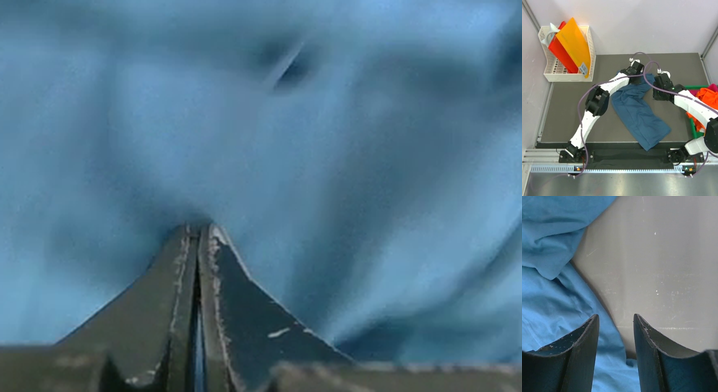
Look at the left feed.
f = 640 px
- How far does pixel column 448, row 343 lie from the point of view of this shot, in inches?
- 6.5in
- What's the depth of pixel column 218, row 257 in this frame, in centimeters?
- 12.1cm
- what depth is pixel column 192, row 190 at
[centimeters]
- 14.1cm
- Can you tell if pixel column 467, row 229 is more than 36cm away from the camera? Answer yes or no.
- No
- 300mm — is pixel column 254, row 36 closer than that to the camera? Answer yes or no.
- Yes
